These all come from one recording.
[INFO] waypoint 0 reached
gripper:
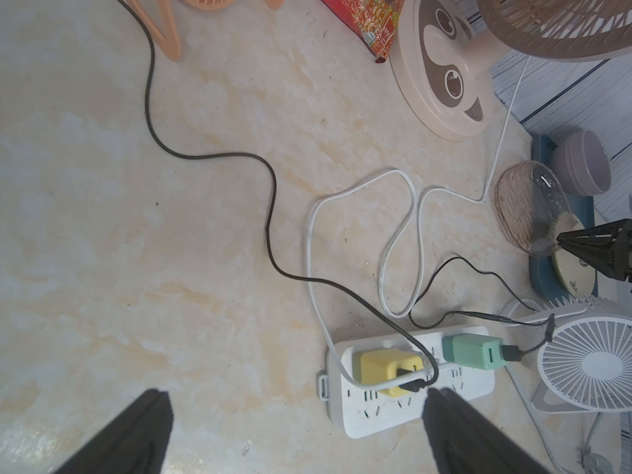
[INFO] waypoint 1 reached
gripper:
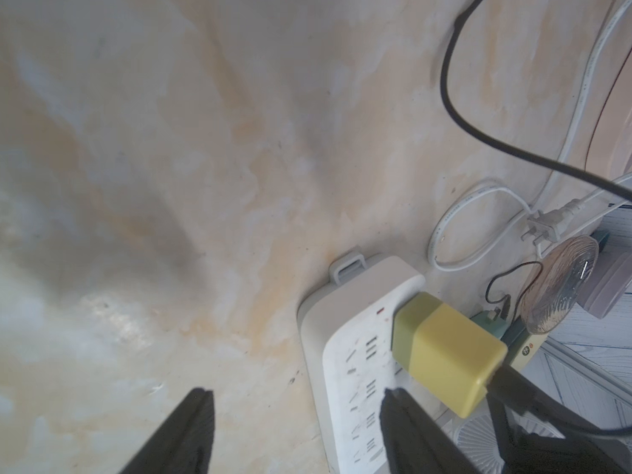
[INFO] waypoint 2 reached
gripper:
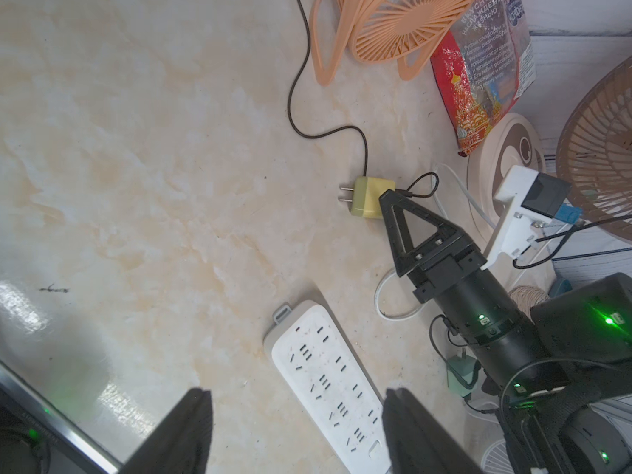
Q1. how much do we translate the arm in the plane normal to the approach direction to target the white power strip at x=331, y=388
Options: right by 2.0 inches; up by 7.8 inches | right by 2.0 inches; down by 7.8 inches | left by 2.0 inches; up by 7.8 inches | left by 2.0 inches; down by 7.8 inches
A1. right by 2.0 inches; down by 7.8 inches

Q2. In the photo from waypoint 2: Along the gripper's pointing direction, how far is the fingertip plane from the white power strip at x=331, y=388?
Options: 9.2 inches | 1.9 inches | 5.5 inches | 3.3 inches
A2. 5.5 inches

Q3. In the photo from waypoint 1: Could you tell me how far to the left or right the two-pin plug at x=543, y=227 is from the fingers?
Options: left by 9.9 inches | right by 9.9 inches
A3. right by 9.9 inches

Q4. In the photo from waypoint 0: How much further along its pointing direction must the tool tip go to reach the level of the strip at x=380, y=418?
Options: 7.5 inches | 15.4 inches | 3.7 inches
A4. 3.7 inches

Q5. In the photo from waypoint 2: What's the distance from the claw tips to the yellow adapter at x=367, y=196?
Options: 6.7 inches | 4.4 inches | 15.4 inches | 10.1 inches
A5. 10.1 inches

